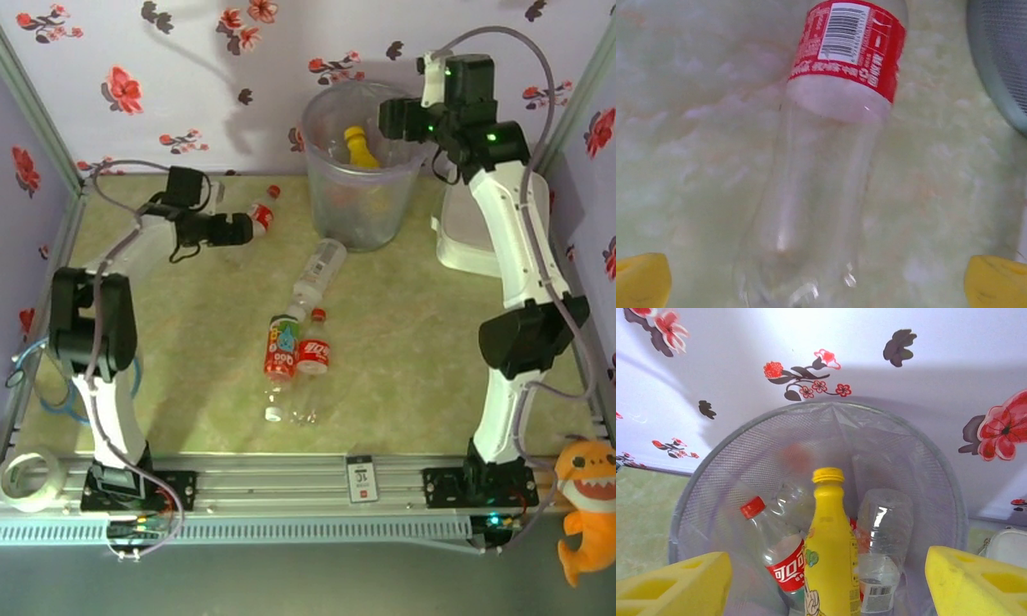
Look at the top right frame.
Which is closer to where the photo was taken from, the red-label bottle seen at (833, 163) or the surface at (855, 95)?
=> The surface at (855, 95)
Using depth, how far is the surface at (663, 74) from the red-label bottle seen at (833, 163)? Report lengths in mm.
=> Roughly 119 mm
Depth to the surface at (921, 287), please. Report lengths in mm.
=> Roughly 212 mm
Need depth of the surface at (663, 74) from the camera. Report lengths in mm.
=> Roughly 182 mm
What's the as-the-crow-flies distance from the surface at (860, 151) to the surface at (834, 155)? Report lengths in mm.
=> Roughly 19 mm
